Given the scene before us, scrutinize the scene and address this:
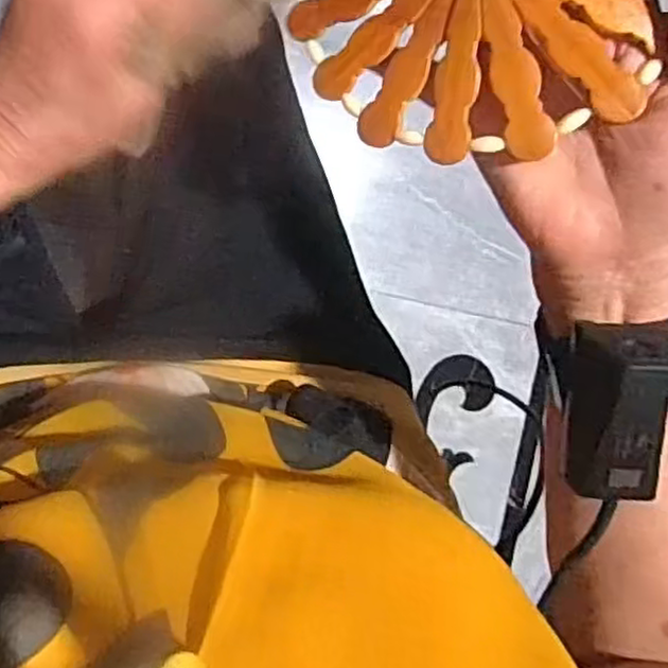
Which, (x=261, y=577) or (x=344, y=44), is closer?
(x=261, y=577)

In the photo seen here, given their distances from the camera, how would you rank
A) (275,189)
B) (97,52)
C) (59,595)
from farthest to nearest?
(275,189) > (97,52) > (59,595)

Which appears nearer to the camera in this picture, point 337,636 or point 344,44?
point 337,636

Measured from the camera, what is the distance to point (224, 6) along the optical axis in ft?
1.024

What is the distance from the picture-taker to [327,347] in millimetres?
522

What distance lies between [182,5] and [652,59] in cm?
19.3

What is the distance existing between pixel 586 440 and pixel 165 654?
170 millimetres

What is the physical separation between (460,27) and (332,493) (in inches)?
7.26

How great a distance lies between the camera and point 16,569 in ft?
0.737

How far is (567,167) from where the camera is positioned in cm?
28.6

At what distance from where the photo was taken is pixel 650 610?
0.350 metres

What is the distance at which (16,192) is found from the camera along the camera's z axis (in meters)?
0.301

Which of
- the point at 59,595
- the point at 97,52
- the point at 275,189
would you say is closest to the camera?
the point at 59,595

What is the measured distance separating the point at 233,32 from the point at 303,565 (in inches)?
9.17

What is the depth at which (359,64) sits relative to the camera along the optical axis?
302 millimetres

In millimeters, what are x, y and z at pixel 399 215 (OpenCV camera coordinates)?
(90, -177, 1050)

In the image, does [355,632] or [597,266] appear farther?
[597,266]

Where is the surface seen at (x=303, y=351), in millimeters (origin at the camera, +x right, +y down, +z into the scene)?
(-24, 9, 522)

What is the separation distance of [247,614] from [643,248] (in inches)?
7.63

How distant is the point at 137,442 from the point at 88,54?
168 millimetres

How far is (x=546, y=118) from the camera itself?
27.9cm

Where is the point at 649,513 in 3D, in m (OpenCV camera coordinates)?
(0.131, 0.072, 0.345)

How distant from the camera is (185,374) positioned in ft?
1.289
